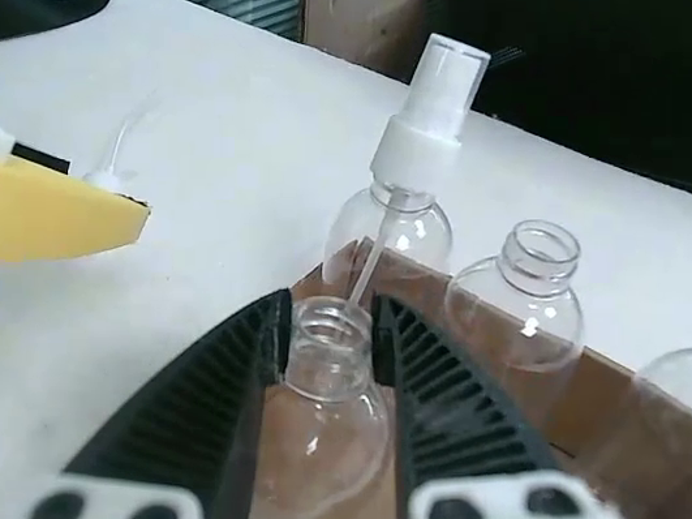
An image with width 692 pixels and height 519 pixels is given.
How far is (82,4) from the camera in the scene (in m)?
0.576

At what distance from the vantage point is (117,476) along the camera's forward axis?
0.083m

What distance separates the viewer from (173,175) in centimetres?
39.4

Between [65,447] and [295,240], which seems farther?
[295,240]

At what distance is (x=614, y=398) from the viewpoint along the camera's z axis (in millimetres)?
224

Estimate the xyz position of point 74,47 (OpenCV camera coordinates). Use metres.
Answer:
(-0.246, -0.192, 0.528)

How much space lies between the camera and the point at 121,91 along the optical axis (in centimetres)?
47.4

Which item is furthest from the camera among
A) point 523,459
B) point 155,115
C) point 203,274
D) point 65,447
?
point 155,115

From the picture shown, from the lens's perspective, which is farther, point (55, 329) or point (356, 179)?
point (356, 179)

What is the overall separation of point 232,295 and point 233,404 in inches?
8.73

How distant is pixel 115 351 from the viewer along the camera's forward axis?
0.280 metres

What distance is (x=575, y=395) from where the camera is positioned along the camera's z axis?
0.234 m

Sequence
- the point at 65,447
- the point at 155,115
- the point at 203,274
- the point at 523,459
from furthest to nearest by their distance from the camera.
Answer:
the point at 155,115, the point at 203,274, the point at 65,447, the point at 523,459

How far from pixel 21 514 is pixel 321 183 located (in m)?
0.349

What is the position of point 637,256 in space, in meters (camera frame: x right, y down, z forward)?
(0.186, -0.002, 0.384)

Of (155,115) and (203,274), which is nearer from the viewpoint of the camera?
(203,274)

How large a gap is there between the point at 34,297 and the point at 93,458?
0.244 meters

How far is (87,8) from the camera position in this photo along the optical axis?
1.901ft

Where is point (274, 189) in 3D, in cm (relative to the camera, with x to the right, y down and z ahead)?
(-4.9, -4.7, 39.8)

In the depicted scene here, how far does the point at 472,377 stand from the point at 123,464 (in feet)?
0.192

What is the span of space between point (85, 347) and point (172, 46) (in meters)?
0.375

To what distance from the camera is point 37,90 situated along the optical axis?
1.501 ft

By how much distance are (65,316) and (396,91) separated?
1.175ft
